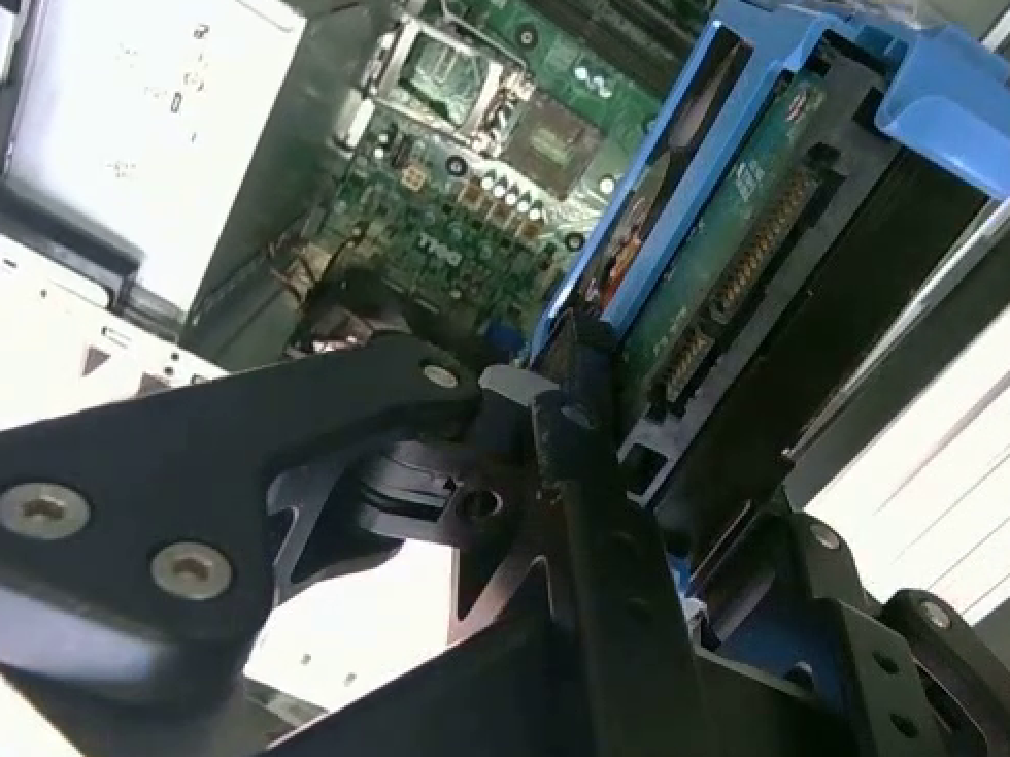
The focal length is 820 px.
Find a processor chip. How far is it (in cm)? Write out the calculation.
Position in the image: (555, 145)
Edges: (518, 124), (584, 166)
Size in the image = √((584 − 518)² + (166 − 124)²) = 78 px
Physical size ≈ 4.0 cm
Distance from the camera = focal length × physical size / size in the image = 820 × 4.0 / 78 = 42.1 cm
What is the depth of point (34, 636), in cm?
6.1
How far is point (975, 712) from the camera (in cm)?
10.4
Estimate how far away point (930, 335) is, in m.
0.31
